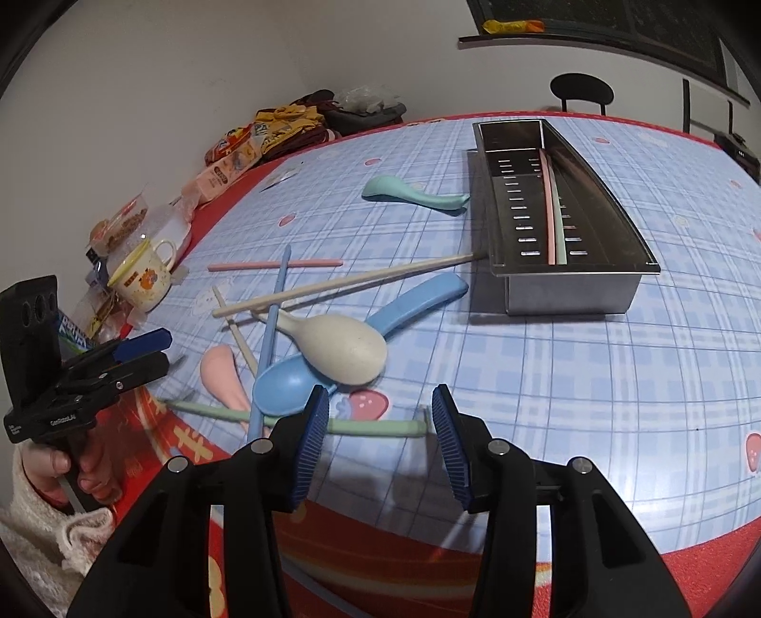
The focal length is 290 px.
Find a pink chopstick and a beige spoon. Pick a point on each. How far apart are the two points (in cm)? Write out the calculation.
Pink chopstick: at (294, 262), depth ≈ 27.0 cm
Beige spoon: at (347, 351), depth ≈ 15.0 cm
Offset across the image ≈ 9.5 cm
Depth offset = 27.0 - 15.0 = 12.0 cm
Distance = sqrt(offset across the image^2 + depth offset^2) = sqrt(9.5^2 + 12.0^2) = 15.3 cm
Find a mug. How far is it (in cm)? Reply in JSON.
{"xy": [141, 280], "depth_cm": 32.3}
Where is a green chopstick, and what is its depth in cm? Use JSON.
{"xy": [336, 426], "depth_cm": 15.0}
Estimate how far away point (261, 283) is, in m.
0.28
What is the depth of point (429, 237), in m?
0.23
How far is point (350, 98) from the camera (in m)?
0.89
